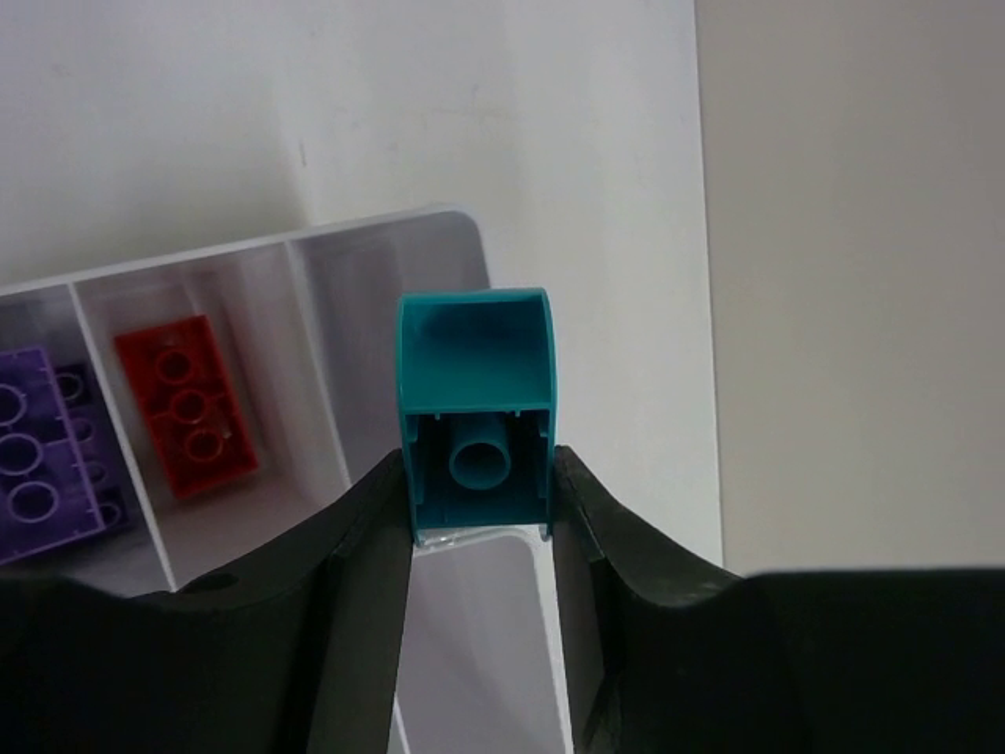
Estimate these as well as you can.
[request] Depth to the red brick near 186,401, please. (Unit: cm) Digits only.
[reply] 23.2
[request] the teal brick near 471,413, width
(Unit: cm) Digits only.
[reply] 3.1
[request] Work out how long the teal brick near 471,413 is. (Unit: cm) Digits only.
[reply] 5.3
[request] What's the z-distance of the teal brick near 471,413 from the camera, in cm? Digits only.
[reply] 13.0
